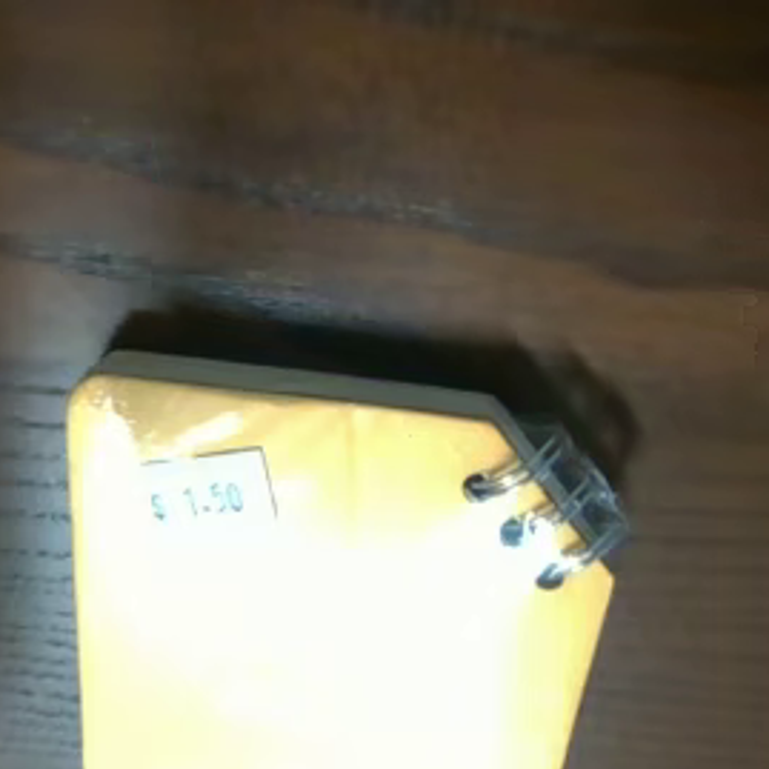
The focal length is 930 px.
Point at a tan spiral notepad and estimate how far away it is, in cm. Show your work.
Position in the image: (344, 584)
Opposite edges: (77, 563), (593, 645)
Apparent size = √((593 − 77)² + (645 − 563)²) = 522 px
Physical size ≈ 7.9 cm
Distance = focal length × physical size ÷ apparent size = 930 × 7.9 ÷ 522 = 14.1 cm
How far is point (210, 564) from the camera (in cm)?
14.0
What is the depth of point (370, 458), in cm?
12.9
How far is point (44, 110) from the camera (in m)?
0.12
